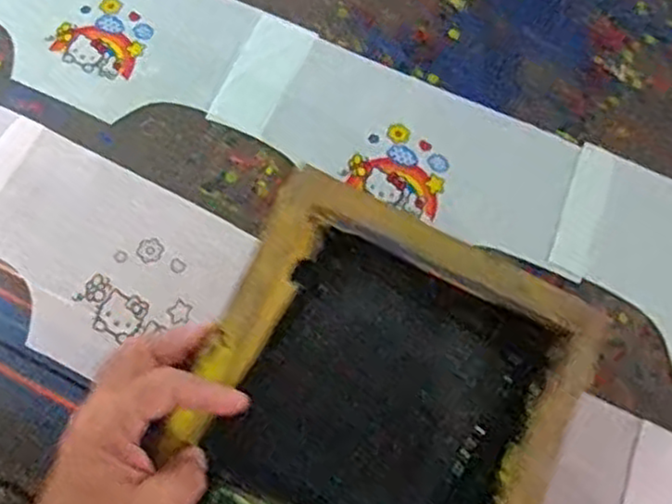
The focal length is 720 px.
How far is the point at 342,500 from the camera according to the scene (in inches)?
19.36

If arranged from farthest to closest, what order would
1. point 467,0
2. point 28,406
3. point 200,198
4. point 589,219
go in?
point 467,0 → point 589,219 → point 200,198 → point 28,406

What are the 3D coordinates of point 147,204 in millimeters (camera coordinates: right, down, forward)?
(-146, -37, 541)

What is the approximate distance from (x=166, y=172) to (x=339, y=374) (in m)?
0.203

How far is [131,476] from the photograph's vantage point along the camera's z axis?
391mm

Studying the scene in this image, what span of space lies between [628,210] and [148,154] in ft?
1.288

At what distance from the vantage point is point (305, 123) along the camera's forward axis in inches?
23.54

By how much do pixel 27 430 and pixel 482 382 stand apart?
31.5 cm

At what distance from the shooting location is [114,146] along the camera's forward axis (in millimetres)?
554

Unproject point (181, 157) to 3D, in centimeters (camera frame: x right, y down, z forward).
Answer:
(-12.4, -7.5, 55.8)

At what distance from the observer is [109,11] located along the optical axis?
605mm

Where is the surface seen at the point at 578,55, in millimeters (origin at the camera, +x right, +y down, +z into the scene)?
(218, -180, 673)

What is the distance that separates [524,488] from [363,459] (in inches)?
3.94

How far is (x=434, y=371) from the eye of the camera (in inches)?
20.08

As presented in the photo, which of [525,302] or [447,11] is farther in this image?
[447,11]

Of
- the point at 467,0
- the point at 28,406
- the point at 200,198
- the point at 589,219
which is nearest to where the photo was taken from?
the point at 28,406

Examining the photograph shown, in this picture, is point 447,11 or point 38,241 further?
point 447,11

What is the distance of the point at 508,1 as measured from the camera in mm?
681

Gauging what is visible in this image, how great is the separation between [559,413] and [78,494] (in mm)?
296

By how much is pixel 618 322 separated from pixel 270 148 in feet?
0.981

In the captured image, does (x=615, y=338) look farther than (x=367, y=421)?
Yes

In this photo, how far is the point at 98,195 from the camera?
536 millimetres

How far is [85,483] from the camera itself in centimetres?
38.6
